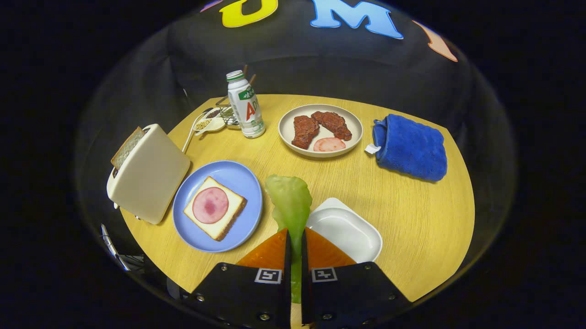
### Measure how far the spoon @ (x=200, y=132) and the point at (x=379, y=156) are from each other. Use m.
0.522 metres.

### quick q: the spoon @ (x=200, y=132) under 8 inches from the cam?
No.

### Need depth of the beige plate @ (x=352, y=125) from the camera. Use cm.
34.5 centimetres.

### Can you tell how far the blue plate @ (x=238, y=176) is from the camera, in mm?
283 millimetres.

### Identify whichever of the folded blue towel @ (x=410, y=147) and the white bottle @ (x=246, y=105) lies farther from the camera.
The white bottle.

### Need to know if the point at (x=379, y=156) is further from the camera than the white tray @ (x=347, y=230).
Yes.

